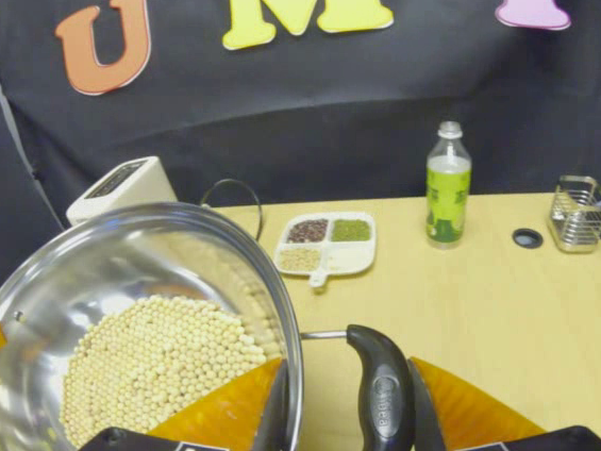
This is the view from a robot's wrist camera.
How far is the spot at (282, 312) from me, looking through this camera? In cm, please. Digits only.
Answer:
14.7
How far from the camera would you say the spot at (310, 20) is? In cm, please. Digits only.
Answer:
58.8
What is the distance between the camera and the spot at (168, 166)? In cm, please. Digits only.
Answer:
82.2
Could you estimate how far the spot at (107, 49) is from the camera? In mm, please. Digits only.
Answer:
619
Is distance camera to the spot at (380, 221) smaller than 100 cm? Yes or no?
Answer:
yes
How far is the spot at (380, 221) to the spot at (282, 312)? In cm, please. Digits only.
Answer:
47.4
